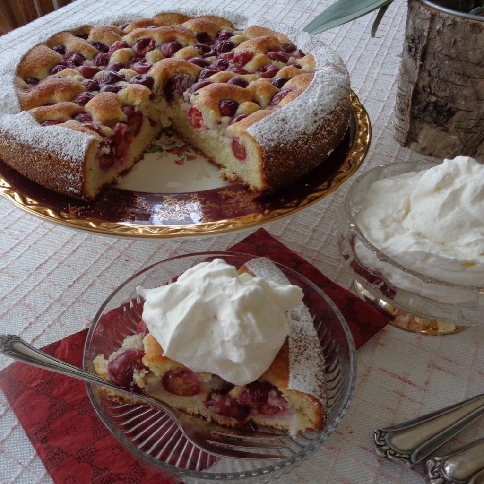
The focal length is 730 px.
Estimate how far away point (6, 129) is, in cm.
45.4
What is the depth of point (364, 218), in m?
0.401
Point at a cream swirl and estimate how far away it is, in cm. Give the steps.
Location: (220, 319)
Endpoints: (143, 312), (289, 328)
Span in pixels = sqrt((289 - 143)**2 + (328 - 312)**2) = 147 px
Actual span ~ 6.9 cm
Distance = focal length * actual span / span in pixels = 730 * 6.9 / 147 = 34.3 cm
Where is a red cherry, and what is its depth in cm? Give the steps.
Location: (227, 407)
Endpoints: (203, 401), (248, 414)
Span in pixels = sqrt((248 - 203)**2 + (414 - 401)**2) = 47 px
Actual span ~ 2.3 cm
Distance = focal length * actual span / span in pixels = 730 * 2.3 / 47 = 35.7 cm
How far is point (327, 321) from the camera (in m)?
0.375
